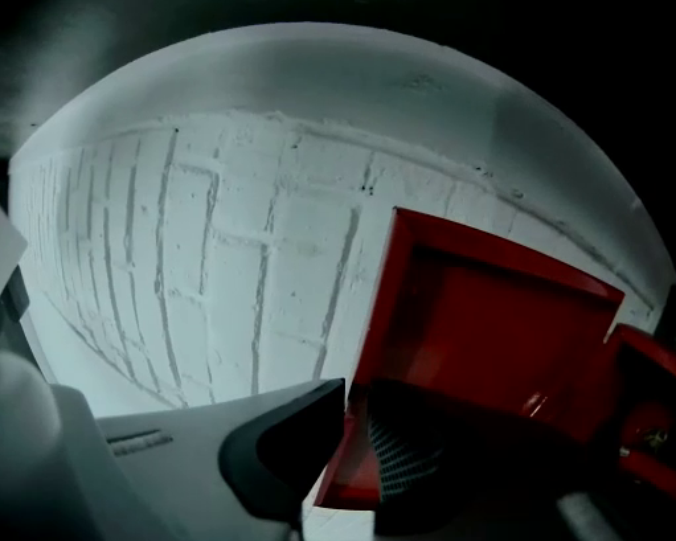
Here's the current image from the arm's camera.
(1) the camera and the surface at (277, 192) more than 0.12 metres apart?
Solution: yes
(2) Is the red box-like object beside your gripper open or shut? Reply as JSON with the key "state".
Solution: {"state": "open"}
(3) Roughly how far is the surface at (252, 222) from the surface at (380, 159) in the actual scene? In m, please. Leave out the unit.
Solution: 0.133
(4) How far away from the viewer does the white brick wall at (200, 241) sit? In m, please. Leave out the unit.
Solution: 0.205
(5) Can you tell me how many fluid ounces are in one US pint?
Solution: There are 16 US fluid ounces in one US pint.
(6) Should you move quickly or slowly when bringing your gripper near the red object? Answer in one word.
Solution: Slowly
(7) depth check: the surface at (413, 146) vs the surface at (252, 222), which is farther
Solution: surface at (252, 222)
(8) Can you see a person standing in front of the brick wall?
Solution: No, there is no person in front of the wall.
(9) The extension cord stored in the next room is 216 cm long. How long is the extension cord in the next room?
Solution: 216 cm
